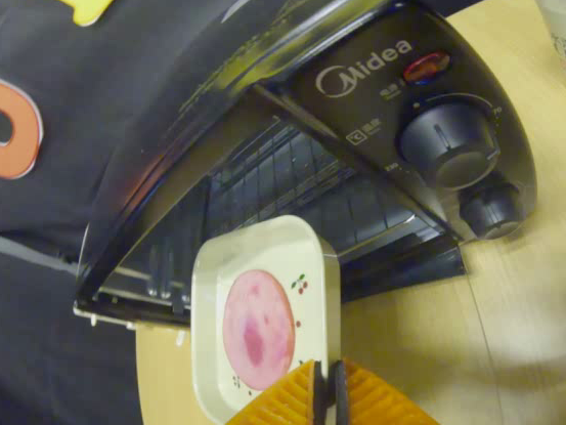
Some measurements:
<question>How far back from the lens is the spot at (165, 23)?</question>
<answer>Maybe 37.4 centimeters.</answer>
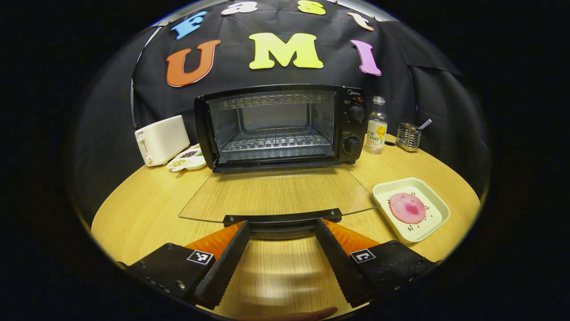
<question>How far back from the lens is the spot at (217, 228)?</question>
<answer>Maybe 16.2 centimeters.</answer>
